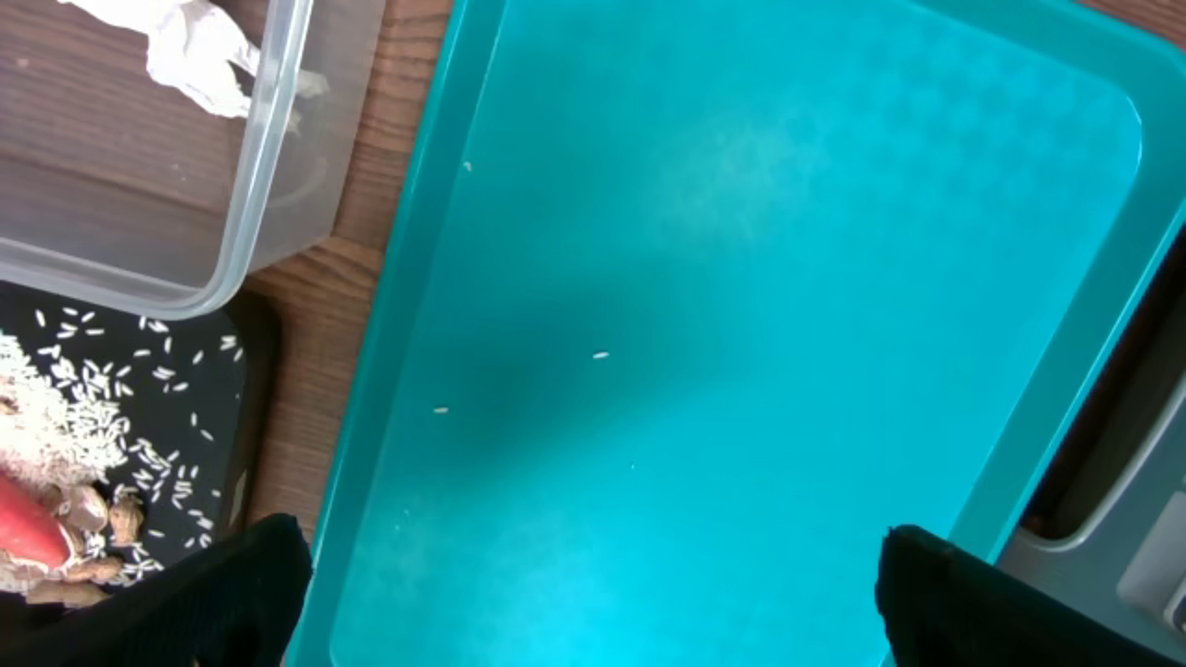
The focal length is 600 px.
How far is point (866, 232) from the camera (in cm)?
25.6
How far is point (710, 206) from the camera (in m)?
0.251
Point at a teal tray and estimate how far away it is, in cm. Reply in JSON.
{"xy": [818, 202], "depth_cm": 25.2}
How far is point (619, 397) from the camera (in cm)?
26.8
